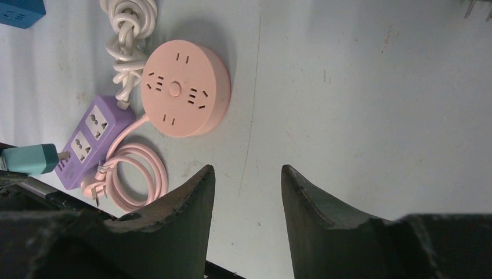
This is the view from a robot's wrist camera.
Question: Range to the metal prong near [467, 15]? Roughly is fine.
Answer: 179 millimetres.

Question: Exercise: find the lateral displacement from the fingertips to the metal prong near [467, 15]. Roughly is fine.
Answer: Right by 159 millimetres.

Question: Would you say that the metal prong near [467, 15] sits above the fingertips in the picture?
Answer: Yes.

